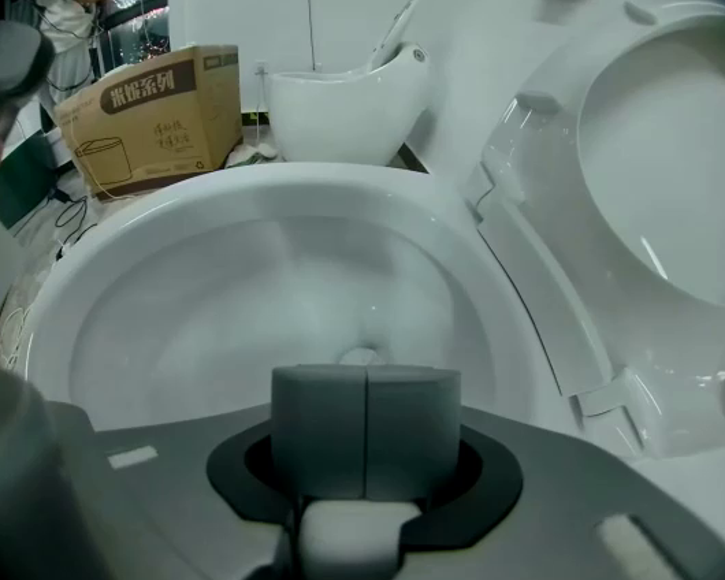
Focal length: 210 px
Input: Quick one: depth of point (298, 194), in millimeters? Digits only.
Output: 184
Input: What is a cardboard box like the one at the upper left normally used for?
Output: It is used for packing, storing or shipping goods.
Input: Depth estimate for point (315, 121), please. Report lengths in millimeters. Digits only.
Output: 651
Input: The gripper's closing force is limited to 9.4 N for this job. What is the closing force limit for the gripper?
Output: 9.4 N
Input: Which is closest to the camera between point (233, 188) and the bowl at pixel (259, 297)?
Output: point (233, 188)
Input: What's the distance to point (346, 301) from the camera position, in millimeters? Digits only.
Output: 273
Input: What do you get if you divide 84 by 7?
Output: Dividing 84 by 7 gives 12.
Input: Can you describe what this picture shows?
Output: A gripper is held over a large glossy white basin, with other white bathroom-style fixtures, a printed box and some loose cables around it.
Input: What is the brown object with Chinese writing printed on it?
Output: A cardboard box
